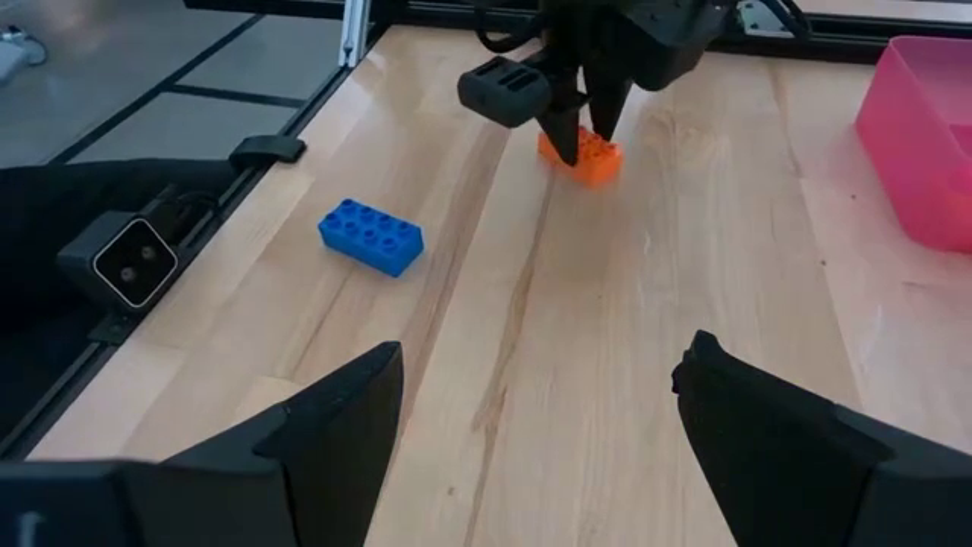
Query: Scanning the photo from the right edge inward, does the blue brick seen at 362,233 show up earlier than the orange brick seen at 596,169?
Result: no
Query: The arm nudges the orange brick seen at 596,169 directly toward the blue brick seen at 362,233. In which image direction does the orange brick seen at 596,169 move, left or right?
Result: left
